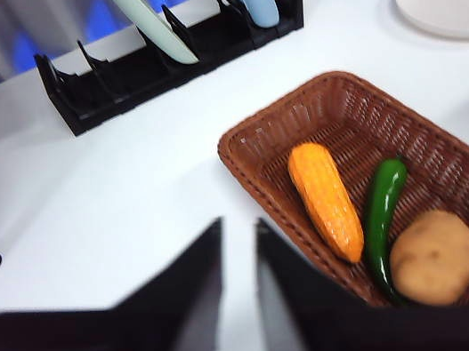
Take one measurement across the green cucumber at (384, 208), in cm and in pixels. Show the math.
Physical size ≈ 13.4 cm
Endpoints: (383, 292), (386, 159)
Size in pixels = √((386 − 383)² + (292 − 159)²) = 133 px
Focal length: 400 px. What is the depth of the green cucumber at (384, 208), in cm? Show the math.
Distance = focal length × physical size ÷ size in pixels = 400 × 13.4 ÷ 133 = 40.3 cm
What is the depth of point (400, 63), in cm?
58.5
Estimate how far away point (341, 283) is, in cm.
32.9
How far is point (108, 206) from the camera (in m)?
0.508
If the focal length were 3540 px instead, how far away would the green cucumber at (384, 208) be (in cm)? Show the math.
Distance = focal length × physical size ÷ size in pixels = 3540 × 13.4 ÷ 133 = 356.7 cm
